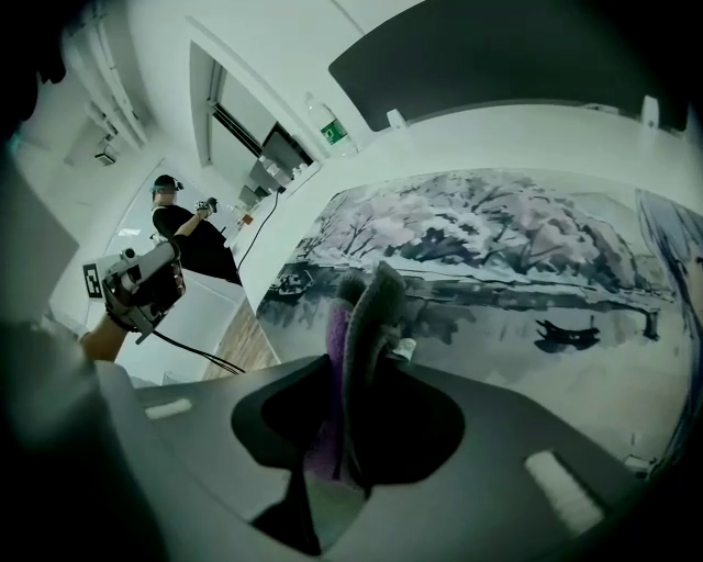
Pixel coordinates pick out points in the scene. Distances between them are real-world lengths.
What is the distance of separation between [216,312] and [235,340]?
28.19 inches

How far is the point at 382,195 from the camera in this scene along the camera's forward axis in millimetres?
226

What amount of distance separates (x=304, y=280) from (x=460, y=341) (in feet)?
0.643

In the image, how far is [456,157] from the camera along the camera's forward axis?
0.176m

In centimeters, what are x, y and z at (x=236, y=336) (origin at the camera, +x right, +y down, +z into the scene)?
(-177.5, 94.6, 218.1)

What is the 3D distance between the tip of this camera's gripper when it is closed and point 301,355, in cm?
7.8

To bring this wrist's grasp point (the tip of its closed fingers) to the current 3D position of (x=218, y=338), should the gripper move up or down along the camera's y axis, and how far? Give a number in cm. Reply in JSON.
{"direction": "down", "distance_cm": 110.5}

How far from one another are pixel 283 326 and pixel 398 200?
0.221 m

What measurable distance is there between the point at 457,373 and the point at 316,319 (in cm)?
13.8

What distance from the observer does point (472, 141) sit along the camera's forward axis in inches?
6.86

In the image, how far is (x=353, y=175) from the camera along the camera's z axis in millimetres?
342

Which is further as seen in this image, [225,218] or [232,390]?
[225,218]

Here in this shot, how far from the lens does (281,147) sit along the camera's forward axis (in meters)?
0.651

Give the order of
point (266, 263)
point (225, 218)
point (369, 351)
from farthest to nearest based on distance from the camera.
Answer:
1. point (225, 218)
2. point (266, 263)
3. point (369, 351)

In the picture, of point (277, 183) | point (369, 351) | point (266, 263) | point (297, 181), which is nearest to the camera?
point (369, 351)

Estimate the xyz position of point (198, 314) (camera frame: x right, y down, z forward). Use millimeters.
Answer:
(-2593, 664, 2176)

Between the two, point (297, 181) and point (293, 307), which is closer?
point (293, 307)

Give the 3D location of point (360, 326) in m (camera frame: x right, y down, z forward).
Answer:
(0.005, 0.026, 0.081)

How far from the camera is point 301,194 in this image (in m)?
0.531

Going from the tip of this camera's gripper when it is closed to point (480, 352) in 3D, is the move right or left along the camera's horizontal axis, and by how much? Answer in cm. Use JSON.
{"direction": "right", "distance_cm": 8.4}

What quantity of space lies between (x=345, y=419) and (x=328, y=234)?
233 millimetres

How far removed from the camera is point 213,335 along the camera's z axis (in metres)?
2.382

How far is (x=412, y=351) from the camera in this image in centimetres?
10.5

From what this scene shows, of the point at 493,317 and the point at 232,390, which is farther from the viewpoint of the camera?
the point at 493,317

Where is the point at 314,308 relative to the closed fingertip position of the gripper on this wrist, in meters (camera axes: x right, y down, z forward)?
(-0.035, -0.014, 0.079)

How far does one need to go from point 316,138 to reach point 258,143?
89.1cm

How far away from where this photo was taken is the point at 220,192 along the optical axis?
203.5cm
